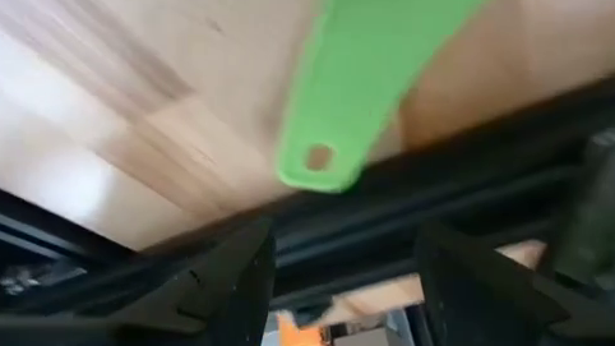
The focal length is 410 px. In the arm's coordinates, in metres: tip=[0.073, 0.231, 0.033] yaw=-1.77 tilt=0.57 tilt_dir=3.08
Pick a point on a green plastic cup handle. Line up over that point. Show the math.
Green plastic cup handle: at (380, 61)
Spot straight below the gripper: (331, 131)
Error right in the image ≈ 0.013 m
Error up in the image ≈ 0.023 m
Image right, in the arm's axes = (cos(yaw), sin(yaw)) = (cos(-1.77), sin(-1.77)) = (-0.198, -0.980)
Image up, in the arm's axes = (-sin(yaw), cos(yaw)) = (0.980, -0.198)
Move = error right * image right + error up * image up = 0.013 * (-0.198, -0.980) + 0.023 * (0.980, -0.198) = (0.020, -0.017) m
New position = tip + move = (0.073, 0.231) + (0.020, -0.017) = (0.093, 0.214) m
Length of the move = sqrt(0.020^2 + (-0.017)^2) = 0.026 m
Already lined up (within 0.02 m)? 0.026 >= 0.02, so no
